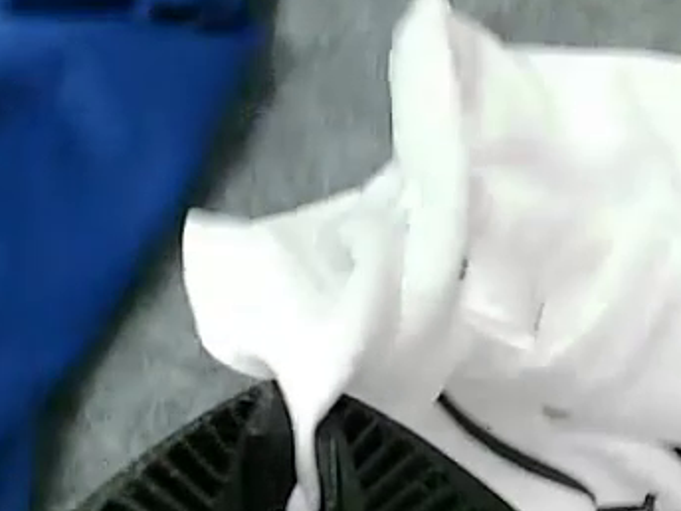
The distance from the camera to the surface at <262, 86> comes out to 0.24 metres.
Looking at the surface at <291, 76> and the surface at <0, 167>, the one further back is the surface at <291, 76>.
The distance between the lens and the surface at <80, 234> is 0.20 metres.
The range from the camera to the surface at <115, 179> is 0.20 metres.
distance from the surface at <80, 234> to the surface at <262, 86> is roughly 0.07 metres
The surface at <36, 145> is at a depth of 0.19 metres.
